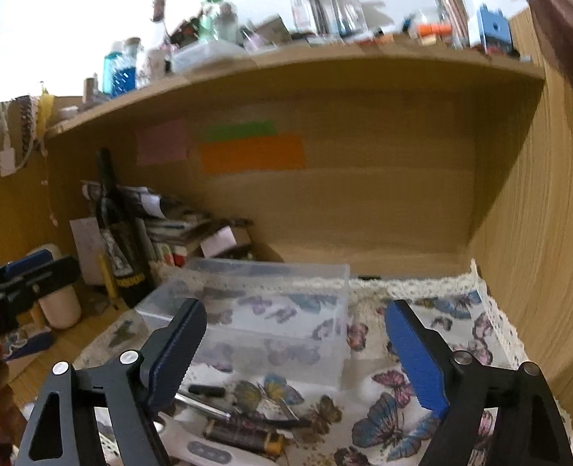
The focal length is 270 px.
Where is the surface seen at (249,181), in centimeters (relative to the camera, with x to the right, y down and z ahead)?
(-7.0, -9.8, 49.4)

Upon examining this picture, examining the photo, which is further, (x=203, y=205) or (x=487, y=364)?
(x=203, y=205)

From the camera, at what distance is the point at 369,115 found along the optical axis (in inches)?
15.74

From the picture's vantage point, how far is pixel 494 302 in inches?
10.95

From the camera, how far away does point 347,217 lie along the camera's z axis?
473 mm

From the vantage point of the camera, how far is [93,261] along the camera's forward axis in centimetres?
45.4

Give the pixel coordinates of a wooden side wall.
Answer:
(559,251)

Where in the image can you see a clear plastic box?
[258,315]

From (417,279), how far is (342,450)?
31.6cm

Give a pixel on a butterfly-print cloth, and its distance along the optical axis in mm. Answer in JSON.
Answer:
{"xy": [388, 422], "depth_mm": 199}

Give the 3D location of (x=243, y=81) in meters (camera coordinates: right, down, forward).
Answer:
(-0.052, -0.179, 0.275)

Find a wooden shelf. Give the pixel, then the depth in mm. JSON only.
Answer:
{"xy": [301, 66], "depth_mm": 229}

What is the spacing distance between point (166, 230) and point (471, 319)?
52.5 centimetres

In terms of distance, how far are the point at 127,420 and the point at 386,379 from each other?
0.28m

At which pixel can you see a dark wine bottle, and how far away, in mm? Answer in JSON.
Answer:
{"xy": [119, 246], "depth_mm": 385}

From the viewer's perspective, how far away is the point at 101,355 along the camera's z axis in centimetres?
28.9

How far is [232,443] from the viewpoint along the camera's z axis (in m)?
0.19

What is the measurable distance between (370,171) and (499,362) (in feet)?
1.20

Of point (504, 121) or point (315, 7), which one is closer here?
point (504, 121)

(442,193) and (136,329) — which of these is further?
(442,193)

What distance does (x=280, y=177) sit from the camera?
477 mm

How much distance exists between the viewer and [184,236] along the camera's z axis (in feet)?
1.46

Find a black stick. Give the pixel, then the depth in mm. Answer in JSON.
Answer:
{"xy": [204, 391], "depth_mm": 252}
